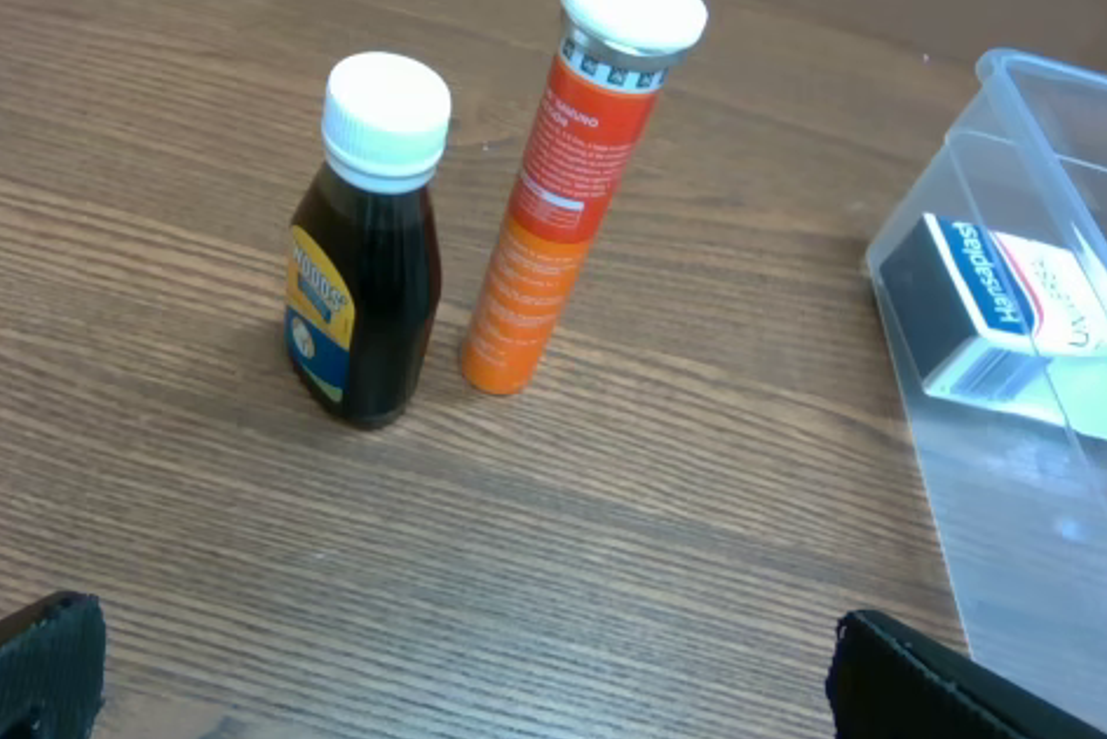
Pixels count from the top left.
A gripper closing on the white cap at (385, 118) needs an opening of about 2.8 centimetres.
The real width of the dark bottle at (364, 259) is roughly 4.0 centimetres.
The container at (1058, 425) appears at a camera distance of 22.9 centimetres.
